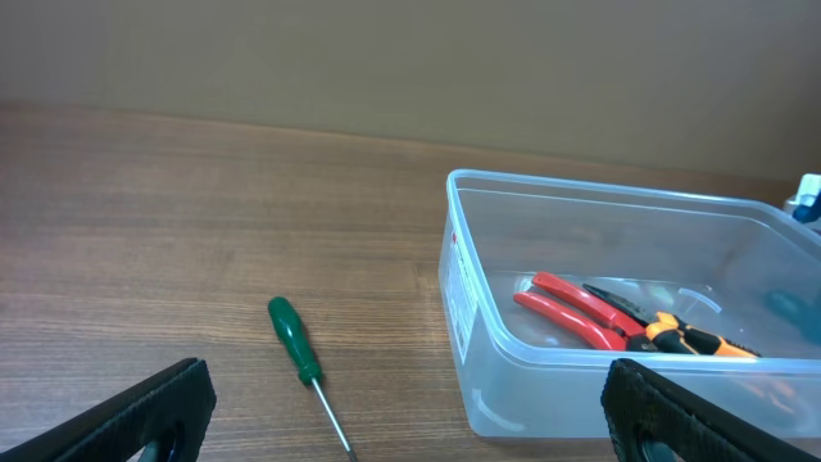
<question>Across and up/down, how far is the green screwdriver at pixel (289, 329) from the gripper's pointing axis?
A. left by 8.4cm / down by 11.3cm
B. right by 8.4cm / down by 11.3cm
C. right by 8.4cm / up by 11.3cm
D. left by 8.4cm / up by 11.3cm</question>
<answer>A.</answer>
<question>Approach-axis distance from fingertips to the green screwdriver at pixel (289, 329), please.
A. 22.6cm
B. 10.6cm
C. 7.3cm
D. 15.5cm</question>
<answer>D.</answer>
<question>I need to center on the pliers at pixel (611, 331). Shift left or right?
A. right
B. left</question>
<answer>A.</answer>
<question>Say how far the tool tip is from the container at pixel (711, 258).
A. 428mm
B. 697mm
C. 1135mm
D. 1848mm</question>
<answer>A.</answer>
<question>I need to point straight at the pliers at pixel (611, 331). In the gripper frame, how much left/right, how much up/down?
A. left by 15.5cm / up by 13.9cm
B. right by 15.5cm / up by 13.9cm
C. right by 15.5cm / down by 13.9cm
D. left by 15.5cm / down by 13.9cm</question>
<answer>C.</answer>
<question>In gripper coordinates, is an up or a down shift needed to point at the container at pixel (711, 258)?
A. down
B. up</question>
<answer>A.</answer>
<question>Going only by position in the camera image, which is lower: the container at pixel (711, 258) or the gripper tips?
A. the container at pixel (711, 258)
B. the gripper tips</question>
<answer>B.</answer>
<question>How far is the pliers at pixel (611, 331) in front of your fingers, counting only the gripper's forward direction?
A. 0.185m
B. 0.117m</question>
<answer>A.</answer>
